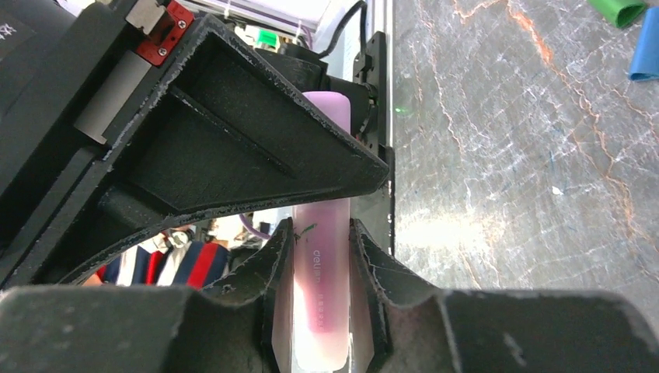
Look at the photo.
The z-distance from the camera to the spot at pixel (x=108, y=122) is 96mm.
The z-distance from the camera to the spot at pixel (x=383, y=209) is 352mm.
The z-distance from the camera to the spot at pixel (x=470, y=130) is 256mm.
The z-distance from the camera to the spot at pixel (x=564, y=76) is 194mm.
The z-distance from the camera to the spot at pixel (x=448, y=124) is 281mm.
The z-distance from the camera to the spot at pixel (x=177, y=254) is 1064mm.
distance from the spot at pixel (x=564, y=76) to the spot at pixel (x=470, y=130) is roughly 72mm
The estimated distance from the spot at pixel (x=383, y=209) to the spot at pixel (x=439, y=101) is 121mm.
